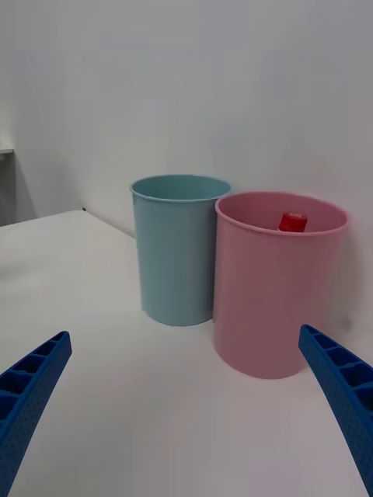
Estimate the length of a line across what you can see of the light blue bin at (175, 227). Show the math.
Real size ≈ 26.6 cm
Edge pixels: (180, 175), (180, 325)
Size in pixels = 325 − 175 = 150 px
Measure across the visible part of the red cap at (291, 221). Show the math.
Real size ≈ 3.1 cm
Edge pixels: (281, 221), (305, 222)
Size in pixels = √((305 − 281)² + (222 − 221)²) = 24 px
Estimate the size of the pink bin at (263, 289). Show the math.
Real size ≈ 26.5 cm
Edge pixels: (278, 378), (282, 192)
Size in pixels = √((282 − 278)² + (378 − 192)²) = 186 px
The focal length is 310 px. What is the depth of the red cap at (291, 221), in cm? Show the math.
Distance = focal length × real size ÷ size in pixels = 310 × 3.1 ÷ 24 = 40.0 cm
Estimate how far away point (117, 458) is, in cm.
32.3
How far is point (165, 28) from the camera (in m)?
0.546
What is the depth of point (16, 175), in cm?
154.3
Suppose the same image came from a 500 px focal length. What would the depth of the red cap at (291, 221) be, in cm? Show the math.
Distance = focal length × real size ÷ size in pixels = 500 × 3.1 ÷ 24 = 64.6 cm
